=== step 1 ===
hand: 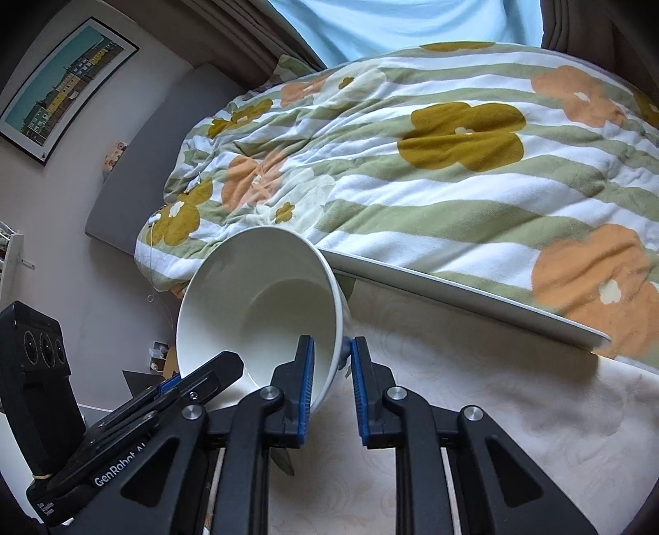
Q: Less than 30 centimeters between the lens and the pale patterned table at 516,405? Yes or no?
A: yes
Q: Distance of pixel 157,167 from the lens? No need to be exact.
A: 83 centimeters
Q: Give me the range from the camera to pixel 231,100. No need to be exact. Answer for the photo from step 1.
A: 103 centimeters
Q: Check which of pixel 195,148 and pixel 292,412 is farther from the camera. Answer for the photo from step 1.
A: pixel 195,148
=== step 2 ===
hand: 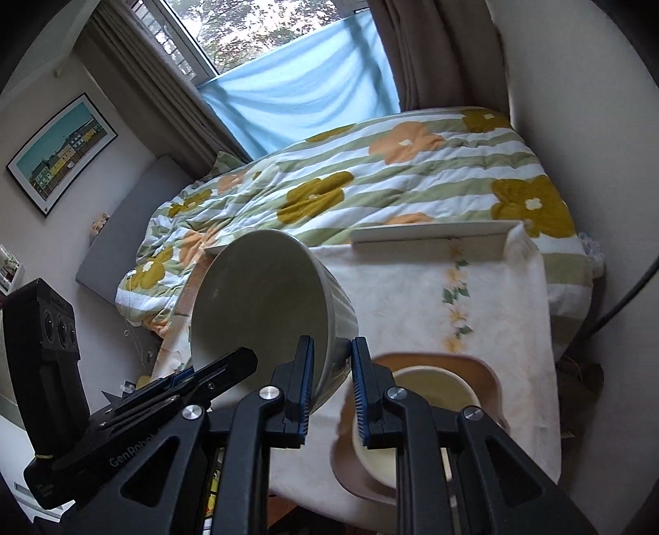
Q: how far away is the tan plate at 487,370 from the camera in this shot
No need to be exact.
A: 18 centimeters
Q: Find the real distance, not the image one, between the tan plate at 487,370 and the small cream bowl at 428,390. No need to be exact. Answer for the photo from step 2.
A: 6 centimeters
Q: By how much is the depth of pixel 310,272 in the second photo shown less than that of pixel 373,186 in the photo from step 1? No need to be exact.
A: 32 centimeters
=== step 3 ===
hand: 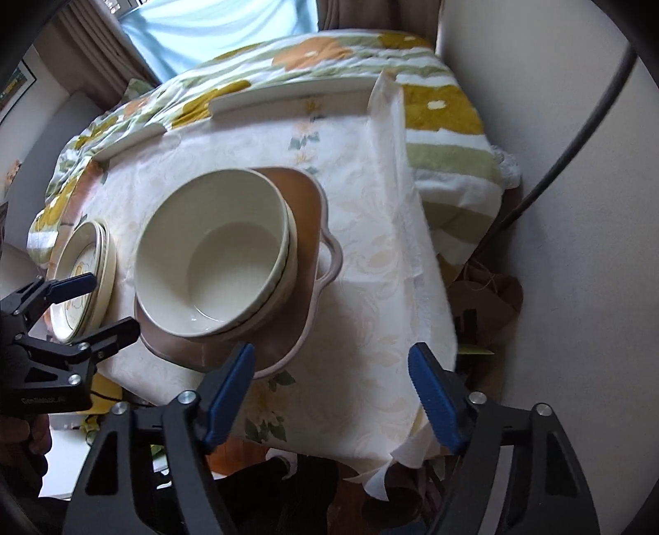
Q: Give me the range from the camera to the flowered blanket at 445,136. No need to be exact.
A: 44 centimeters
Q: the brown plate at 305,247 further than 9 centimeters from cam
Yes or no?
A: yes
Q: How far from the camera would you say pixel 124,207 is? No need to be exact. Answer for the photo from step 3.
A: 28 centimeters
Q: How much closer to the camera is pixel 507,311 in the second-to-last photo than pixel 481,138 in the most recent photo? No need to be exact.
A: 17 centimeters
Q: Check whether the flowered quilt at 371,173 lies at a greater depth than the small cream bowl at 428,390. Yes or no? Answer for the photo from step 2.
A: yes
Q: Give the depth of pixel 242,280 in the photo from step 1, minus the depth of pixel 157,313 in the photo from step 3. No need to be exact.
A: 3 centimeters
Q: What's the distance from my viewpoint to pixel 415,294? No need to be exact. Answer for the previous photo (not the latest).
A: 31 centimeters
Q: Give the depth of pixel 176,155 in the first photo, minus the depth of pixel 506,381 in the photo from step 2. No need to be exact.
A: 68 centimeters
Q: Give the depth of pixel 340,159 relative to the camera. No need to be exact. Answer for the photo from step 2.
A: 93 centimeters
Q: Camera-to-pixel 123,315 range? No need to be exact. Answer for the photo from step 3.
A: 22 centimeters
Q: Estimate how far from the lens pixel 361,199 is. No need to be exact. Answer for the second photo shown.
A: 73 centimeters
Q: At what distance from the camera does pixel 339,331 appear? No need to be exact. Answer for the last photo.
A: 19 centimeters
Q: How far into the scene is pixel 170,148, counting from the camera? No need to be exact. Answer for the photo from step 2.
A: 136 centimeters
